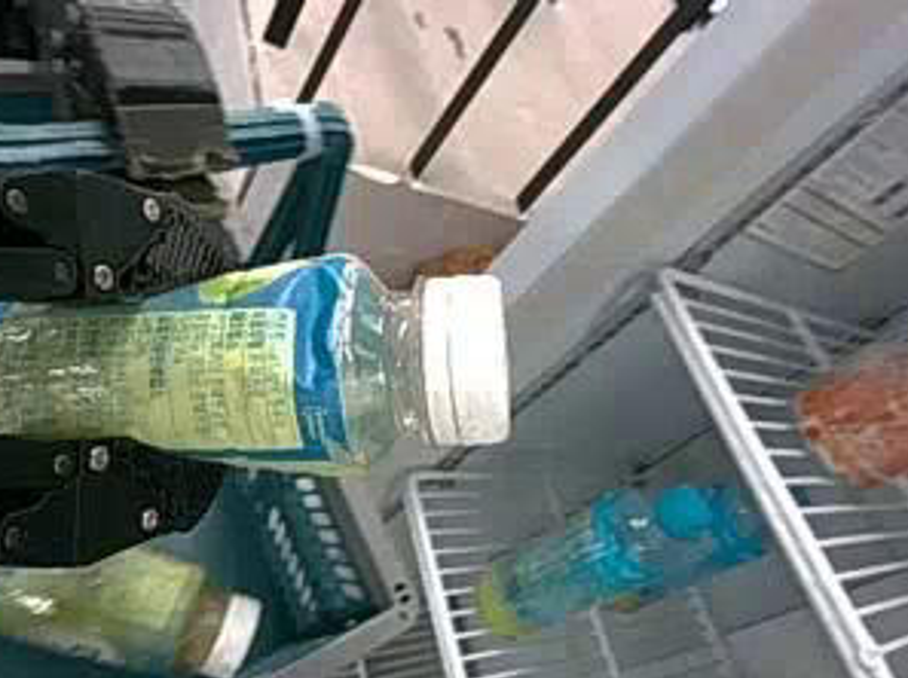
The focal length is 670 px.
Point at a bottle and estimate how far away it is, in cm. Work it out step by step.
Pixel: (643, 542)
Endpoints: (602, 500), (628, 594)
Size in pixels = √((628 - 602)² + (594 - 500)²) = 98 px
Actual size ≈ 6.4 cm
Depth = focal length × actual size / size in pixels = 670 × 6.4 / 98 = 43.8 cm
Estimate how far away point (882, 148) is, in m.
0.374
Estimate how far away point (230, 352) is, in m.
0.141
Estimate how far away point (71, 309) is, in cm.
15.0
